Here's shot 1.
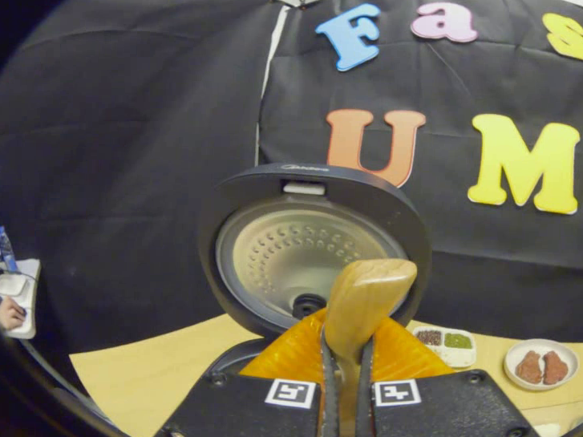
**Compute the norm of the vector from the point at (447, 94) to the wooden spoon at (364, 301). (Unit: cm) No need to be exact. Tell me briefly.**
Just about 82 cm.

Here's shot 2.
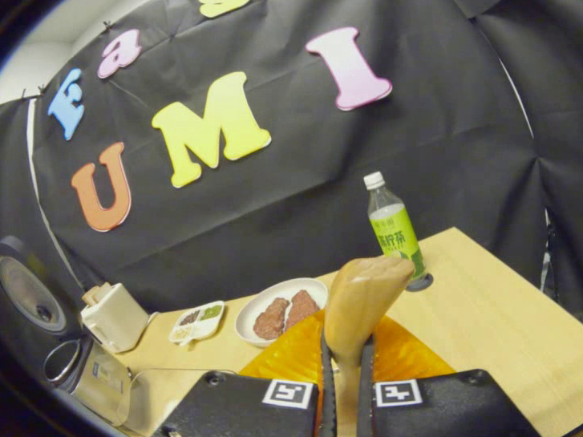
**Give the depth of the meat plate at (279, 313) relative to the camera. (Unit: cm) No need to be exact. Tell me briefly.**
49 cm from the camera.

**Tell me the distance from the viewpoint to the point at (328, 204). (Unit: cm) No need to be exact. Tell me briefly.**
About 72 cm from the camera.

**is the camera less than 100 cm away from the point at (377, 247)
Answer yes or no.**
yes

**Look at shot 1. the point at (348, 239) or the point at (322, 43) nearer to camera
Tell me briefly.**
The point at (348, 239), it seems.

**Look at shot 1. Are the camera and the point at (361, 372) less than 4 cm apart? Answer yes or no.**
no

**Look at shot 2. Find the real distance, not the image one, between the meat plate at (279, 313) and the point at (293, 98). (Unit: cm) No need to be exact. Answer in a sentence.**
They're about 63 cm apart.

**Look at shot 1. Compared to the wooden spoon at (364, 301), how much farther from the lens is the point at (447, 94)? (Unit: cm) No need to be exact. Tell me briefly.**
By about 51 cm.

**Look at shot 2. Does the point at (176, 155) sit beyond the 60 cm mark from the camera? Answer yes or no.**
yes

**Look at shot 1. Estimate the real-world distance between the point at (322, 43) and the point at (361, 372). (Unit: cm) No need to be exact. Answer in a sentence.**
They're about 116 cm apart.

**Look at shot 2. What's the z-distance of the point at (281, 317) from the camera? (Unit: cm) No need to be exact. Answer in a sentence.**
It's 48 cm away.

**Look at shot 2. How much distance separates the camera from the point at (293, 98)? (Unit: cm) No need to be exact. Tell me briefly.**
Close to 67 cm.

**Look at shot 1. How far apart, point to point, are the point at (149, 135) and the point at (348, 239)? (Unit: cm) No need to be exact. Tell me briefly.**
Looks like 91 cm.

